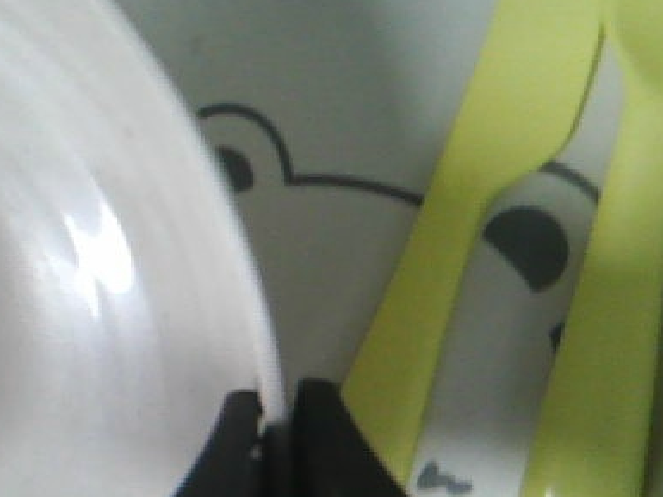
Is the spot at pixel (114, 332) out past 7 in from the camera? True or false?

False.

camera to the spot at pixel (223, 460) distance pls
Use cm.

9.3 cm.

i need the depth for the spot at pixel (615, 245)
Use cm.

16.3 cm.

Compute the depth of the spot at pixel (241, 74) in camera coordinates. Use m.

0.193 m.

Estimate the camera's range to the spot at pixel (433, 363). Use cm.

17.6 cm.

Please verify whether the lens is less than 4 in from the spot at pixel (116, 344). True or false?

False.

